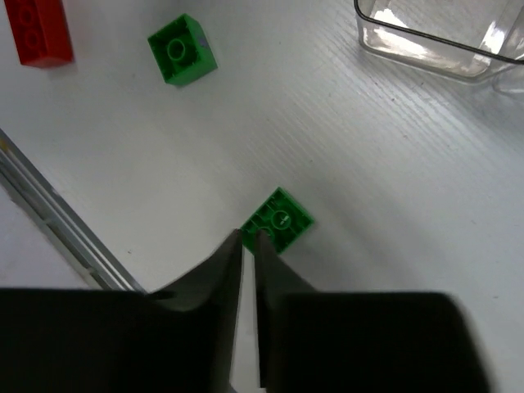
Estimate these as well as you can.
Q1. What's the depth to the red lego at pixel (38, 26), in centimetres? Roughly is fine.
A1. approximately 24cm

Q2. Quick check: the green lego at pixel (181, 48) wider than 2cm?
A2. yes

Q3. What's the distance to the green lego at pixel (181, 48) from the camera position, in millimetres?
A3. approximately 211mm

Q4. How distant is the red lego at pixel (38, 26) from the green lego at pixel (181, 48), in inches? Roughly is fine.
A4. approximately 5in

